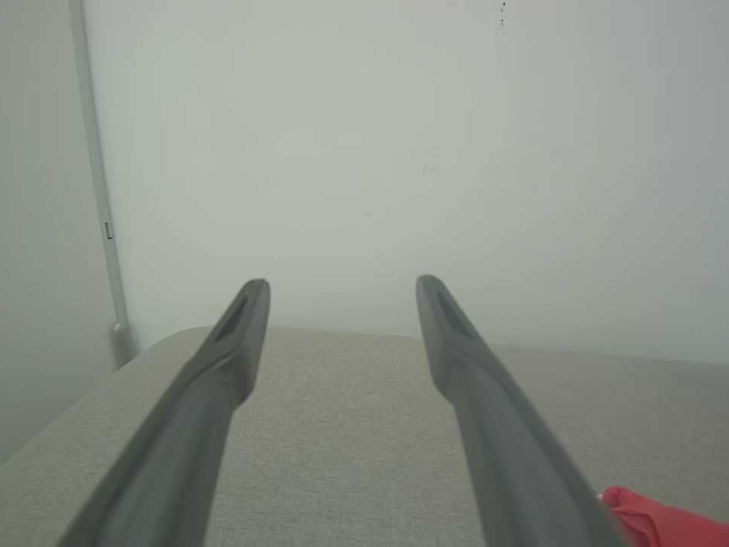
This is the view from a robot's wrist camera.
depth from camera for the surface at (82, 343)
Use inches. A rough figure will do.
29 inches
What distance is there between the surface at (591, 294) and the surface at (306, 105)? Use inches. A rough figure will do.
25 inches
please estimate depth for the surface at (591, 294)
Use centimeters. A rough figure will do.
71 centimeters
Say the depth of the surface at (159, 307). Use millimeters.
833 millimeters
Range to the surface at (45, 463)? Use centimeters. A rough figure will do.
32 centimeters
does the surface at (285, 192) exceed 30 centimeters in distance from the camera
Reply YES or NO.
YES
